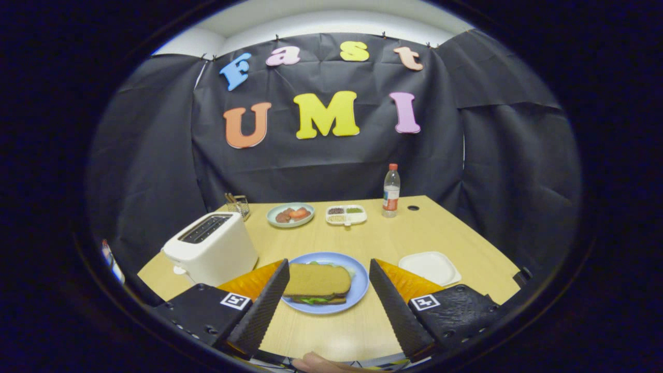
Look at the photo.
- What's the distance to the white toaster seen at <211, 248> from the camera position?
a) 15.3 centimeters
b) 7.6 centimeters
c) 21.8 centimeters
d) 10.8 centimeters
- c)
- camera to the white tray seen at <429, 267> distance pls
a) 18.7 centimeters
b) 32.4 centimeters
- b)
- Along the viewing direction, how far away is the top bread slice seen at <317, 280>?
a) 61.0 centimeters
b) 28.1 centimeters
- b)
